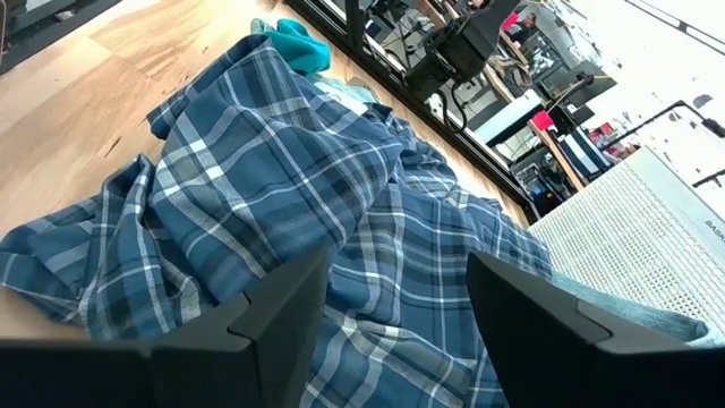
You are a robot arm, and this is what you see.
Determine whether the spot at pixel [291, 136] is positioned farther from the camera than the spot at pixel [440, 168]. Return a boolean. False
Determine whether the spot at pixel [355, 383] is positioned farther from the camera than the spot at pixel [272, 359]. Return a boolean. True
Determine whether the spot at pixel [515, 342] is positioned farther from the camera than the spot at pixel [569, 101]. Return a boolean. False
